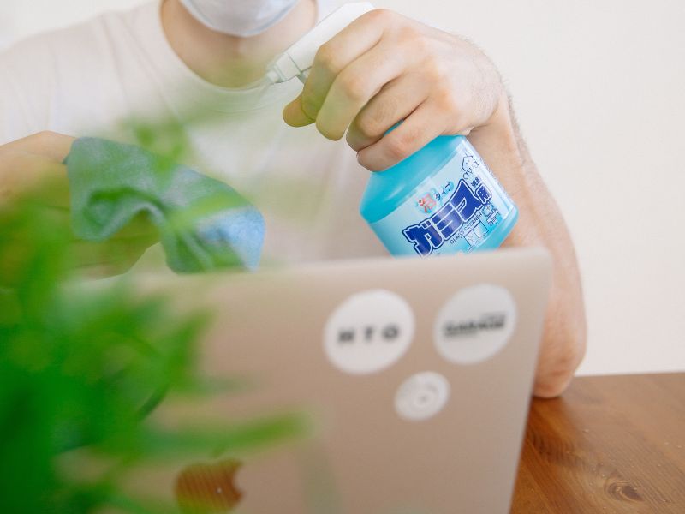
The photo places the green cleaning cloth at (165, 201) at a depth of 0.55 metres.
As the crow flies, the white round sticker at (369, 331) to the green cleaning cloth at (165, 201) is 0.12 metres.
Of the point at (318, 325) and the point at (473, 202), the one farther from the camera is the point at (473, 202).
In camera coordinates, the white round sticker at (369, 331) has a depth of 0.53 metres.
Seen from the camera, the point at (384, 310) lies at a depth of 0.53 metres.
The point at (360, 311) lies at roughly 0.53 metres from the camera.
